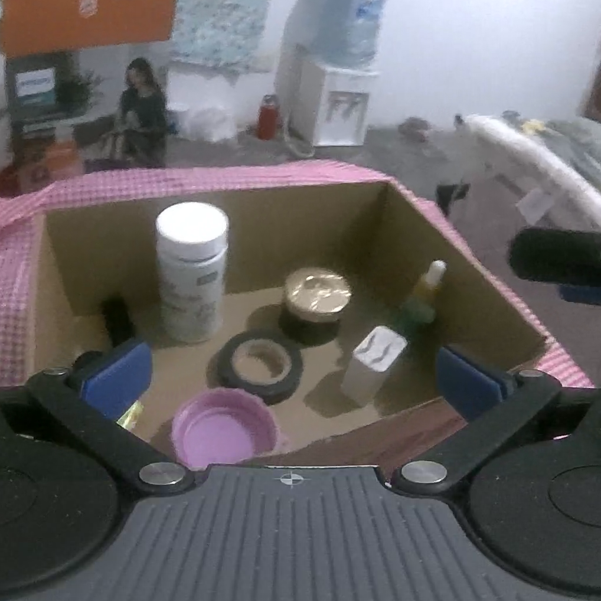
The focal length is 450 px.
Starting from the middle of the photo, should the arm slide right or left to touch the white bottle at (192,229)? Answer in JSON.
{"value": "left"}
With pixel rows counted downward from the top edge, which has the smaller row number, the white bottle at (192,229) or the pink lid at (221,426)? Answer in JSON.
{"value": "the white bottle"}
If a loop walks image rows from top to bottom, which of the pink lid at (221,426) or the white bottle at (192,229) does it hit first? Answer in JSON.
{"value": "the white bottle"}
